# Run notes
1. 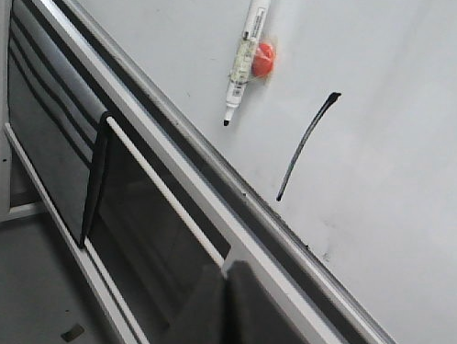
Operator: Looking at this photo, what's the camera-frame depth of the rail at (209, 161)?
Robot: Its depth is about 46.4cm.
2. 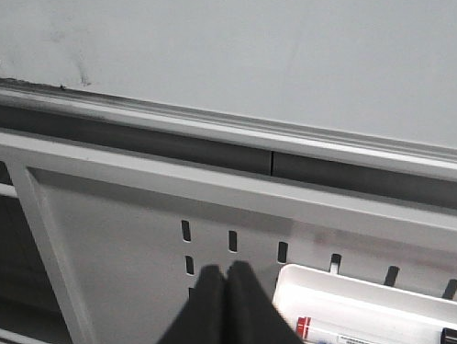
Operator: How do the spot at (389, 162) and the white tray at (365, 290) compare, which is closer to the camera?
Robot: The nearer one is the spot at (389, 162).
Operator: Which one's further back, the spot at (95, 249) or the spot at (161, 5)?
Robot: The more distant is the spot at (95, 249).
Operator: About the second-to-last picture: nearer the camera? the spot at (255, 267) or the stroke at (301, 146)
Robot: The stroke at (301, 146) is closer.
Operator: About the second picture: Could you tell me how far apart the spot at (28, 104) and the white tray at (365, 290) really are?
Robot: Looks like 27.9cm.
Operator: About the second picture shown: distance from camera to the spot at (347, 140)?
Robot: 26.4cm from the camera.
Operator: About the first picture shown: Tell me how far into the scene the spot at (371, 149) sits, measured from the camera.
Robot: Looks like 31.9cm.
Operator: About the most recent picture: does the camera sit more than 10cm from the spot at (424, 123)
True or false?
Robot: True.
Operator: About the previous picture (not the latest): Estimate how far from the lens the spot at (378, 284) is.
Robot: About 33.5cm from the camera.
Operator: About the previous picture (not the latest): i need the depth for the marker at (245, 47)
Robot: Roughly 39.0cm from the viewpoint.
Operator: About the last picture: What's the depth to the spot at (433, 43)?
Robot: About 21.9cm from the camera.
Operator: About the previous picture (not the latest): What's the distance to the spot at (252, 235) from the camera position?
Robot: About 44.7cm from the camera.
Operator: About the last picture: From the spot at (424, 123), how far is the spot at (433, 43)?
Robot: Around 4.4cm.
